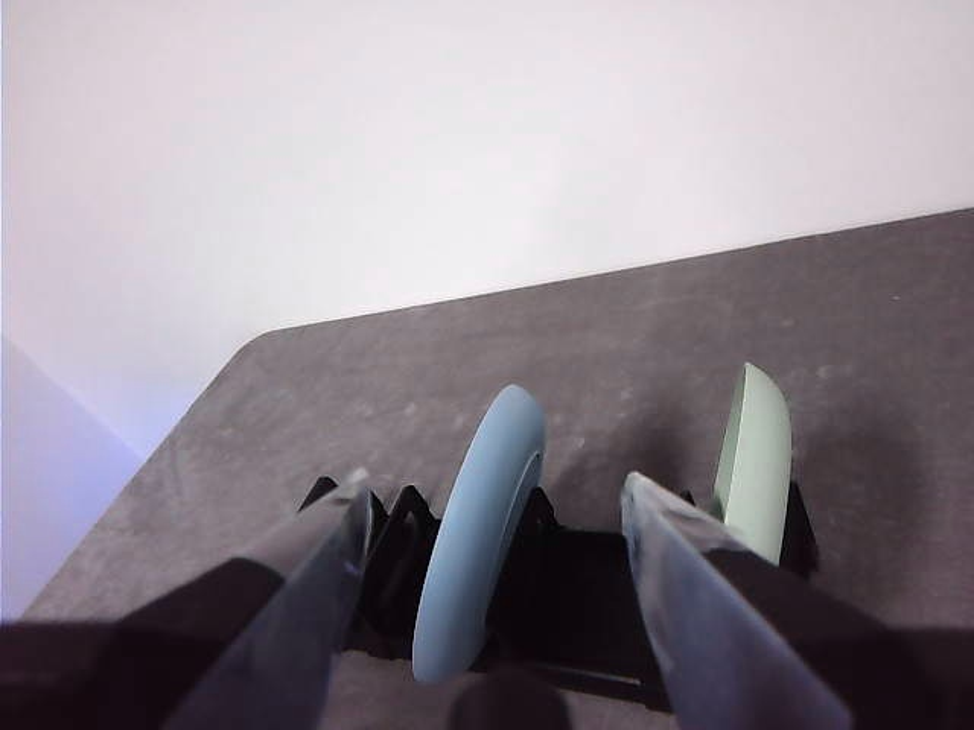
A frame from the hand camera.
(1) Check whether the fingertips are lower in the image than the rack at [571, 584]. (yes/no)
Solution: No.
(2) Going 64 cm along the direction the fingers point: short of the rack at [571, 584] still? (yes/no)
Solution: No
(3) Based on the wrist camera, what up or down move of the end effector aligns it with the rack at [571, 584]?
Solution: Shift 26.2 cm down to line up.
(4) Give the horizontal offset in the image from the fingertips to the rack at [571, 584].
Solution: About 5.4 cm to the right, I think.
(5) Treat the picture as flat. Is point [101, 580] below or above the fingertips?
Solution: In the picture, point [101, 580] is below the fingertips.
